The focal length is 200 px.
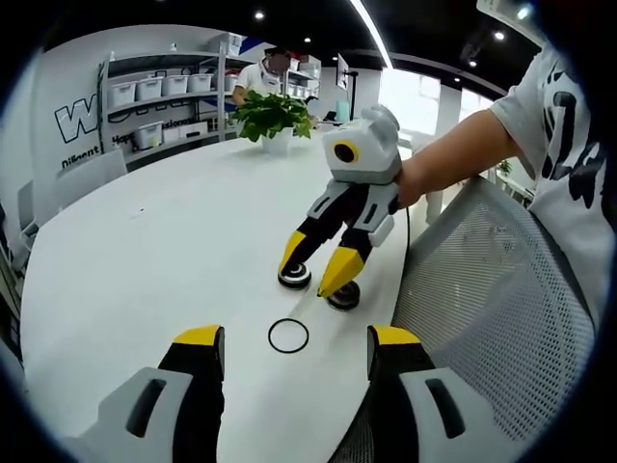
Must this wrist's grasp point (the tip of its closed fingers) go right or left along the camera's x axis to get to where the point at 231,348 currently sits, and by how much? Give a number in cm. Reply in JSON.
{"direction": "left", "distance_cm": 8.1}

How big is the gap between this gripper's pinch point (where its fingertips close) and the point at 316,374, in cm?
9.7

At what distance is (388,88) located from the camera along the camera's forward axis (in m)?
3.88

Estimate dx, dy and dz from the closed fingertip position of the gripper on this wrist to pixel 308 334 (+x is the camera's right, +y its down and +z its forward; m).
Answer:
(0.000, 0.051, 0.091)

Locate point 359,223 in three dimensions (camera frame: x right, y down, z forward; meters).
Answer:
(0.051, -0.011, 0.187)

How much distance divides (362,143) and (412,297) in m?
0.24

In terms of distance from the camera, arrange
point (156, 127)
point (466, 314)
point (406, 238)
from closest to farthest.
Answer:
1. point (466, 314)
2. point (406, 238)
3. point (156, 127)

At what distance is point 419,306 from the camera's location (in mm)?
244

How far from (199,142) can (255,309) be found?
2988 millimetres

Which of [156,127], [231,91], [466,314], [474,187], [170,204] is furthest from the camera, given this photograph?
[231,91]

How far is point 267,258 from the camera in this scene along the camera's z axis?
308 millimetres

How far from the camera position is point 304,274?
0.26 m

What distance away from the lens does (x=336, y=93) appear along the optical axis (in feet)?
14.05

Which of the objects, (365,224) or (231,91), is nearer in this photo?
(365,224)

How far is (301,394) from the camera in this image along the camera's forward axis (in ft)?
0.49

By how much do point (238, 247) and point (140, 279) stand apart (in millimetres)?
180

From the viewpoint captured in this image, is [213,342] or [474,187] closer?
[213,342]

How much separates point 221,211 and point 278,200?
135 millimetres

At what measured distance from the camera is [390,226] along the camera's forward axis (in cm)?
18.4

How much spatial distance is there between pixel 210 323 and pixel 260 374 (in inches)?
3.38

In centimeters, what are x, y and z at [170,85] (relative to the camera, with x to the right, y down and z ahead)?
(-140.2, -156.1, 133.3)

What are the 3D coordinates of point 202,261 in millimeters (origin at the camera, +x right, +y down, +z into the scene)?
(-158, 42, 287)

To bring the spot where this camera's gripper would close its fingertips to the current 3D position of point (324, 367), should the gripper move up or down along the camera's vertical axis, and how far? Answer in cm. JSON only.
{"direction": "down", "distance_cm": 7.6}

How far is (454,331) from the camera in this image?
0.17 meters

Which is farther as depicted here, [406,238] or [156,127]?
[156,127]

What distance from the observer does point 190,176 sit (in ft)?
2.06

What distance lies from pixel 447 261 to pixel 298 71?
4.37 meters
